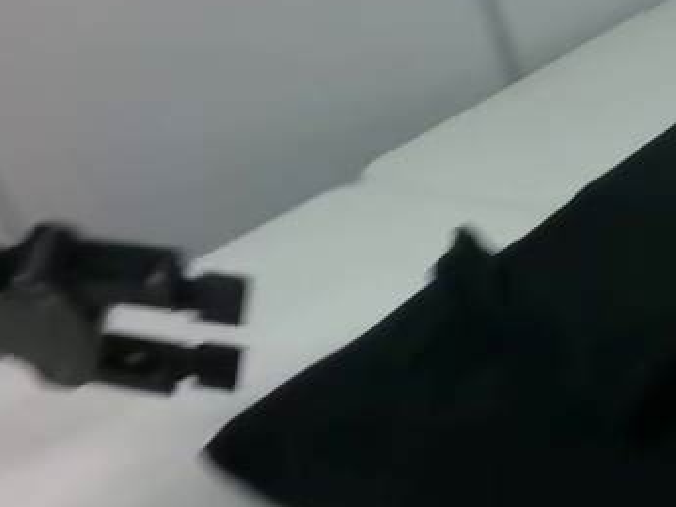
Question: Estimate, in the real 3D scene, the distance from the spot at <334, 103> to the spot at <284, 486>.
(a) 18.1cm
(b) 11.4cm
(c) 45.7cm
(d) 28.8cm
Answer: c

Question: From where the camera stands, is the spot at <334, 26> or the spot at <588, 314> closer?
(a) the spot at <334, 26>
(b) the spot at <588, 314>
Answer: b

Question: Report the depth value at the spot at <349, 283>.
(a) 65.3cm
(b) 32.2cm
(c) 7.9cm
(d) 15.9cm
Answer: a

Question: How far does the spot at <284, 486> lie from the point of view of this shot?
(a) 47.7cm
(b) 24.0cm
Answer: a

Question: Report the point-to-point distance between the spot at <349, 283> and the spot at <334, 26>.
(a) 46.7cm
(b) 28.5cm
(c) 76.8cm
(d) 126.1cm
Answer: b

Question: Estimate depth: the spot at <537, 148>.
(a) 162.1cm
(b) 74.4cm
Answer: b

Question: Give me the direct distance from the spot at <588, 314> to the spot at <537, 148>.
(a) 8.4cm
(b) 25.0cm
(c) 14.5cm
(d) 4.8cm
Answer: b

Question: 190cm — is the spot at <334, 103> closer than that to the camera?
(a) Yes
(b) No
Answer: a

